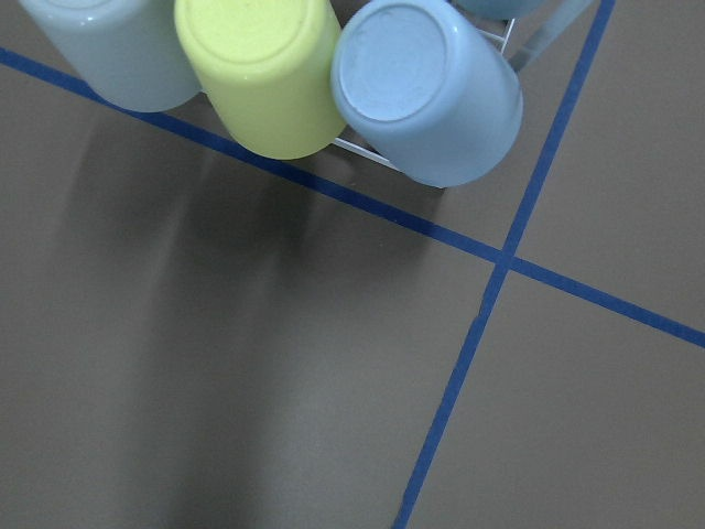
Checking: how far is the blue cup located at [424, 88] from my camera right now?
Options: 0.186 m | 0.403 m | 0.086 m | 0.873 m
0.186 m
How far does the yellow cup located at [264, 73] lie from the point of view of this shot?
Options: 0.128 m | 0.187 m
0.187 m
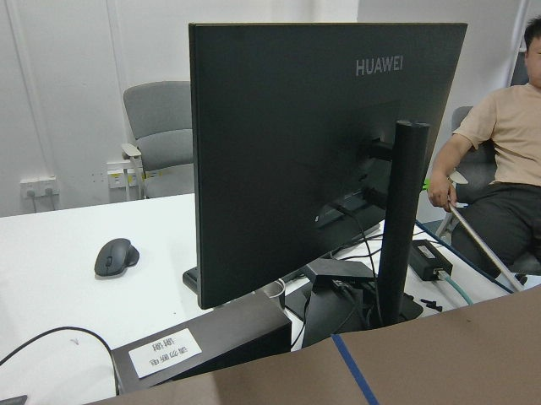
Checking: how far is the monitor located at [321, 151] from my camera right now?
Options: 0.475 m | 0.304 m
0.475 m
How far does pixel [215, 325] lie from the point of view of this shot?
Options: 0.189 m | 0.538 m | 0.268 m | 0.380 m
0.538 m
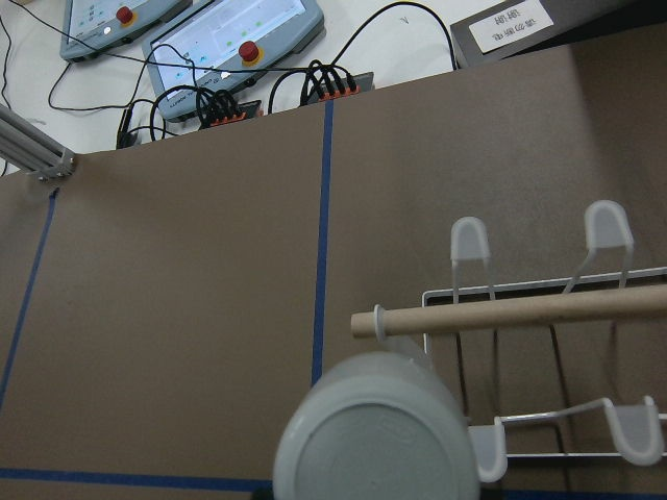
Checking: how far is the cup located at [375, 443] from my camera right now?
Options: 0.171 m | 0.342 m | 0.086 m
0.171 m
How far does the dowel located at [520, 310] lie from the point of view of this shot?
Options: 0.864 m | 0.439 m | 0.223 m
0.223 m
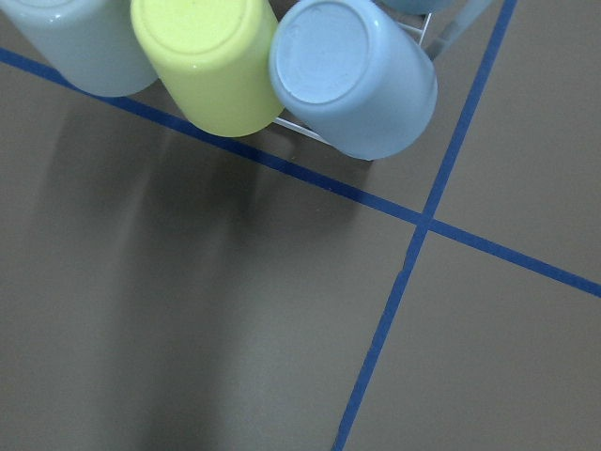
Checking: how far is pixel [201, 409] from my camera right now?
Options: 0.650 m | 1.229 m | 0.182 m | 0.344 m
0.344 m
How far does the yellow cup located at [211, 61] lie from the point of view of this shot?
Options: 0.182 m | 0.449 m | 0.705 m | 0.285 m
0.182 m
